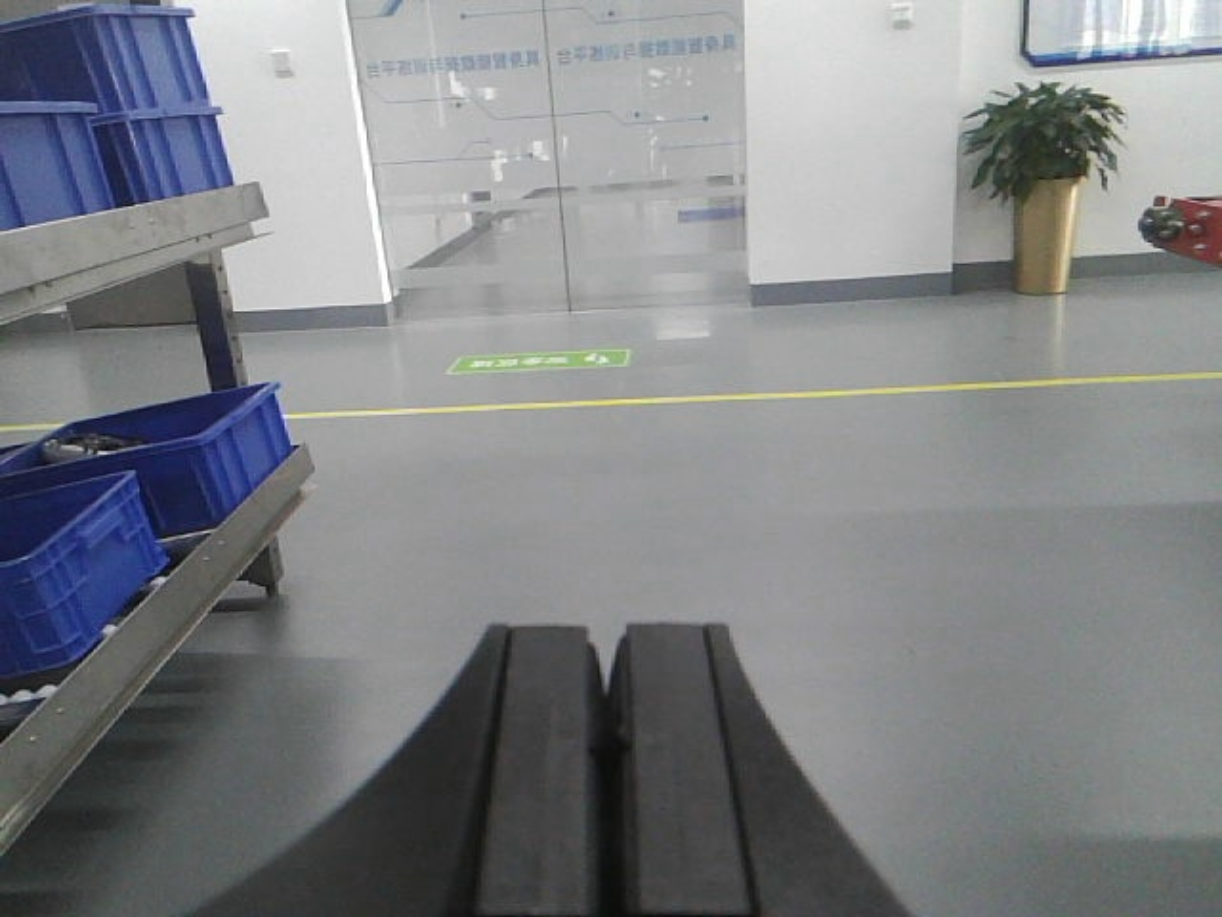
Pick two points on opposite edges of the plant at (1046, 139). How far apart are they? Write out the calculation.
Real size ≈ 41.5 cm
Edges: (1039, 85), (1052, 178)
Size in pixels = √((1052 − 1039)² + (178 − 85)²) = 94 px
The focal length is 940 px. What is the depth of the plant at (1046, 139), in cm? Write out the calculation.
Depth = focal length × real size ÷ size in pixels = 940 × 41.5 ÷ 94 = 415.0 cm
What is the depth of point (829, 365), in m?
3.43
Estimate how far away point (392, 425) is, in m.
3.16
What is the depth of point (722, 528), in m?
2.23
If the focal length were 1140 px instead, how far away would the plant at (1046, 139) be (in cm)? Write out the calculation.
Depth = focal length × real size ÷ size in pixels = 1140 × 41.5 ÷ 94 = 503.3 cm
